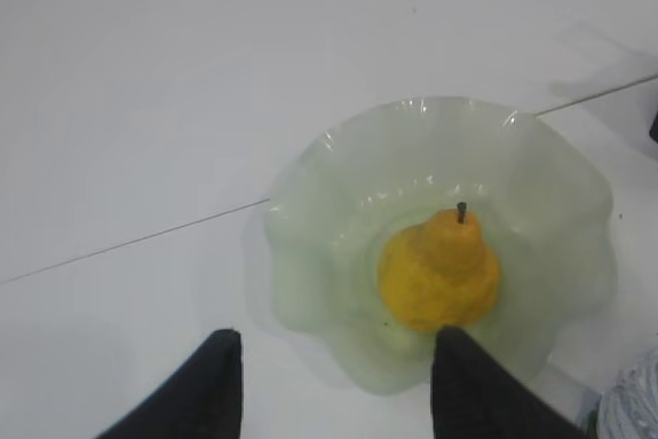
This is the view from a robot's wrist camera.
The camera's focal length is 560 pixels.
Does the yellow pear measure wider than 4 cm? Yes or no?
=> yes
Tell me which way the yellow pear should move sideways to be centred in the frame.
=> left
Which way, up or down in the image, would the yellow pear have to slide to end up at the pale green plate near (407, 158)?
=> up
